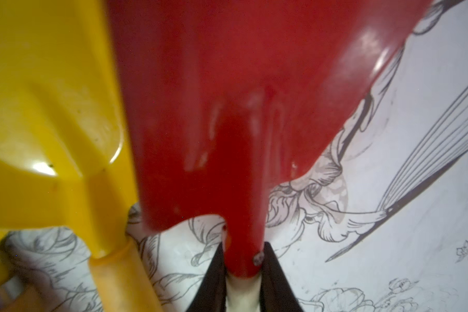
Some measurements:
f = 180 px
The yellow shovel is to the right of the end effector, true?
(A) Yes
(B) No
B
How far is the yellow shovel from where the picture was taken?
(A) 1.5 cm
(B) 6.9 cm
(C) 2.5 cm
(D) 4.2 cm
B
